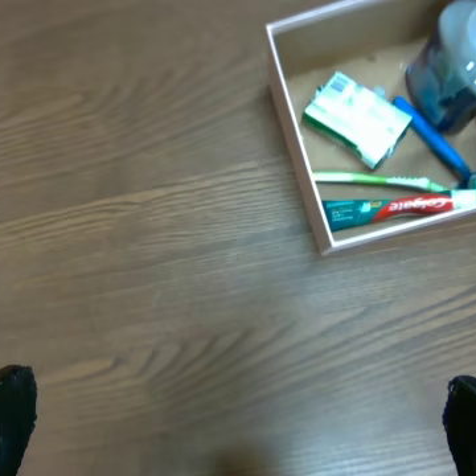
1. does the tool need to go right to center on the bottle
yes
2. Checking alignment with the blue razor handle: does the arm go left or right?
right
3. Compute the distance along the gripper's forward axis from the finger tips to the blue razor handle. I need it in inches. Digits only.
13.2
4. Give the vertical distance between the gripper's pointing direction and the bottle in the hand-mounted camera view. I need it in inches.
1.7 up
